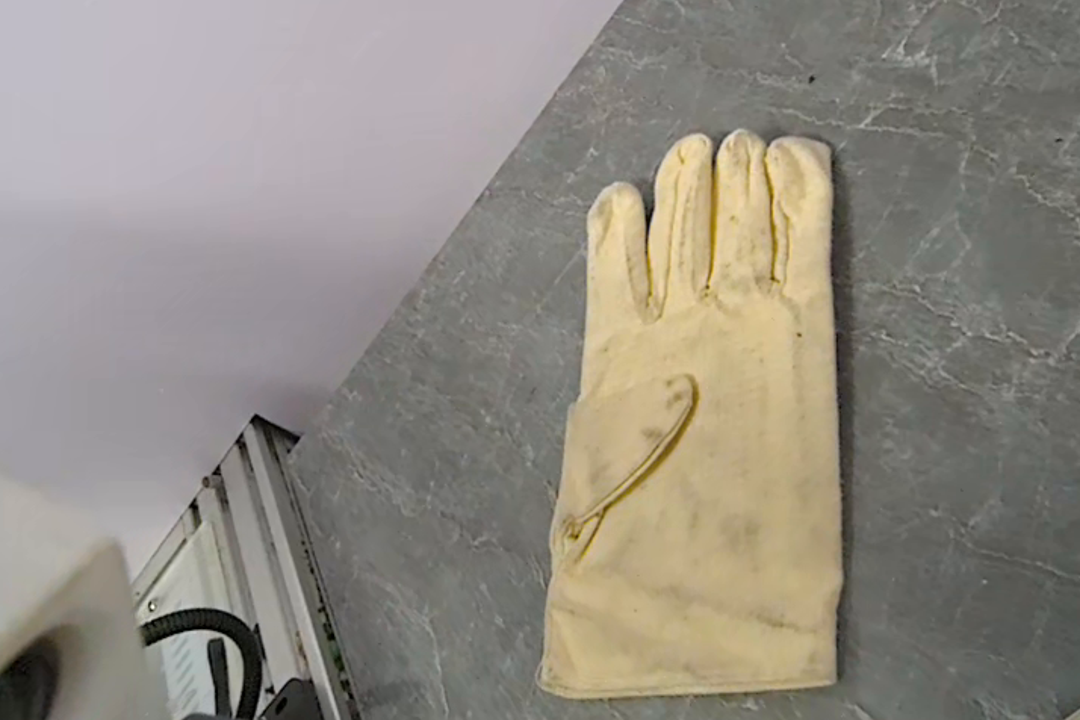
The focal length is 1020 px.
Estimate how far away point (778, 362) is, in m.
0.402
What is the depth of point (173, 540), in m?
0.733
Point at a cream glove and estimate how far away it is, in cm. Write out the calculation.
Position in the image: (693, 596)
Endpoints: (686, 693), (727, 138)
Size in the image = √((727 - 686)² + (693 - 138)²) = 557 px
Real size ≈ 23.2 cm
Distance from the camera = focal length · real size / size in the image = 1020 · 23.2 / 557 = 42.5 cm
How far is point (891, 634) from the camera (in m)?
0.339
